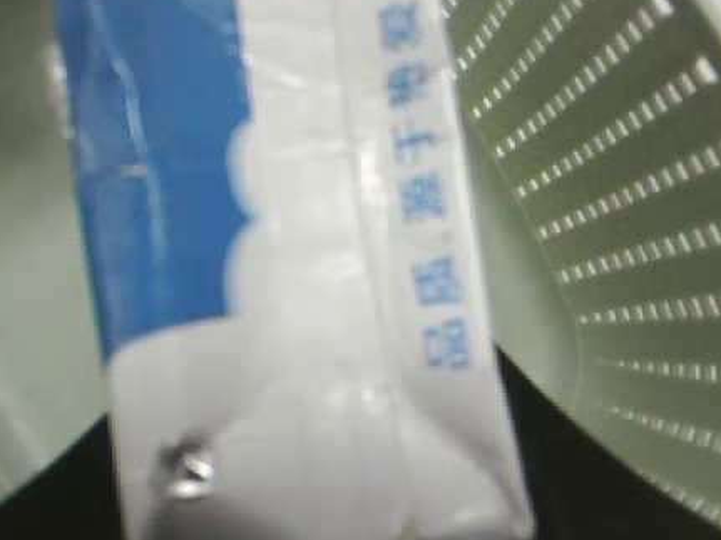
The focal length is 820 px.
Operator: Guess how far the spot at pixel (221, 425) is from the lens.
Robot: 6.6 centimetres
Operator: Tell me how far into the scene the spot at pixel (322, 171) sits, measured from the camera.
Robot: 6.9 centimetres
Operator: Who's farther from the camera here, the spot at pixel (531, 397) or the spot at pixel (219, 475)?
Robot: The spot at pixel (531, 397)
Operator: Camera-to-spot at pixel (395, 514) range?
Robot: 6.7 centimetres
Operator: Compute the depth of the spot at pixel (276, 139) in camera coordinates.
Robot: 6.8 centimetres
